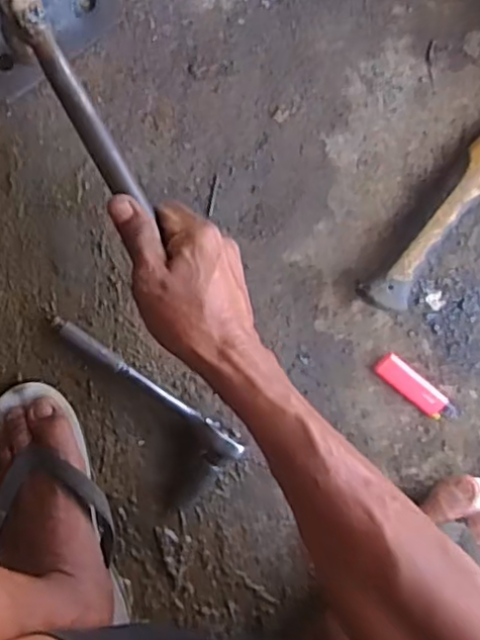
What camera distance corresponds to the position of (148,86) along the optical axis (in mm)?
542

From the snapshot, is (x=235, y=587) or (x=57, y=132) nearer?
(x=57, y=132)

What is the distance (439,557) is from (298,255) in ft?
0.910

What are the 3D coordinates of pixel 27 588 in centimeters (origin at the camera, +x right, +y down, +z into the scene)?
(-14.5, 18.2, 43.9)

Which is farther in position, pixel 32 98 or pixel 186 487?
pixel 186 487

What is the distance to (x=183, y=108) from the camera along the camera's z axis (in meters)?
0.548

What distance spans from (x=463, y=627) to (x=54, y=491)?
11.72 inches

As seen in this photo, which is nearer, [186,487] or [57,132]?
[57,132]

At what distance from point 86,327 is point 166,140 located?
170 mm

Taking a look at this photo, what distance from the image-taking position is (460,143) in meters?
0.593

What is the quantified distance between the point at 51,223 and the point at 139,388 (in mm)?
158

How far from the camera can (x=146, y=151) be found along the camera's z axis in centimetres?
54.7

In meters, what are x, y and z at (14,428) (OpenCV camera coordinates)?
(-0.185, 0.088, 0.525)

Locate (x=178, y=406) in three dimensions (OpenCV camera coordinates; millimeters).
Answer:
(-54, 72, 560)

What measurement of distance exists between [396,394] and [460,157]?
20.8 centimetres

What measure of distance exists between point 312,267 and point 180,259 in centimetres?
18.9

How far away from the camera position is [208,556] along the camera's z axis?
59.5cm

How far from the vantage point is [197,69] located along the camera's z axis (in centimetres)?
54.6

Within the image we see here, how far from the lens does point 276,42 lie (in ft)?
1.821

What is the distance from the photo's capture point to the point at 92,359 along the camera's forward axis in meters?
0.556

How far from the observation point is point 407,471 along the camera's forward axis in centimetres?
62.0
